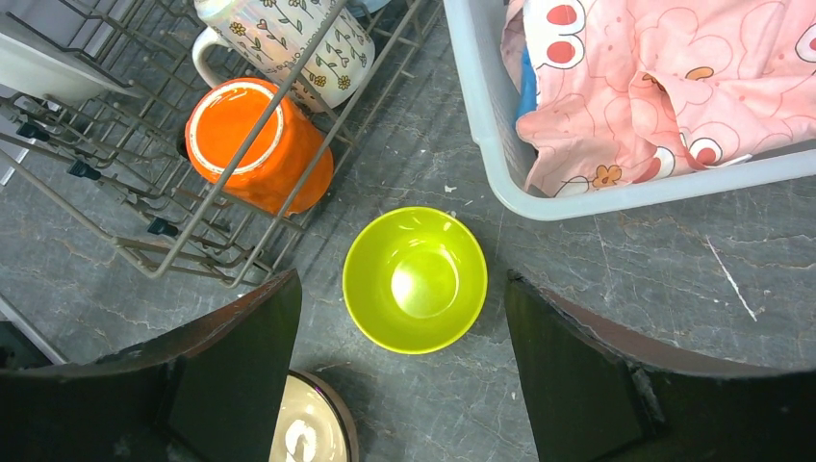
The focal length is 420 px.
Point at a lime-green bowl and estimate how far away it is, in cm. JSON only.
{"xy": [415, 269], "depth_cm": 36.3}
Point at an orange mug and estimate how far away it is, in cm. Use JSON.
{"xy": [228, 111], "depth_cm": 29.4}
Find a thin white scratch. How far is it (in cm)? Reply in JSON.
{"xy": [732, 281], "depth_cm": 31.5}
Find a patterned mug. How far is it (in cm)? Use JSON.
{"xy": [265, 28], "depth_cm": 30.1}
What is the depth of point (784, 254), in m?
0.31
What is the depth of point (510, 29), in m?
0.38
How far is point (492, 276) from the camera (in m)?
0.36
